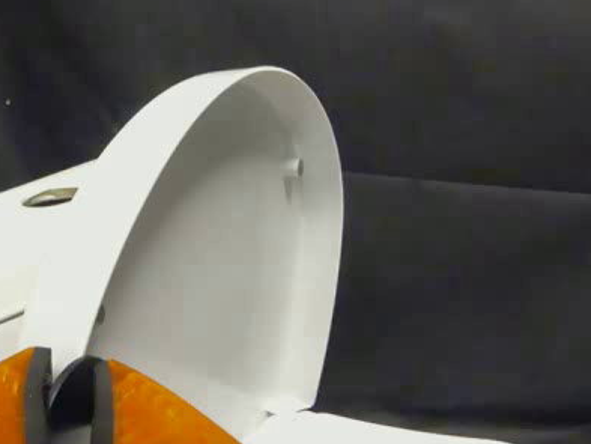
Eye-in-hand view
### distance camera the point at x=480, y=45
57.5 cm

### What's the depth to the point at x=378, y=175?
68.8 cm

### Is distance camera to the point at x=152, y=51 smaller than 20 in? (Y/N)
N

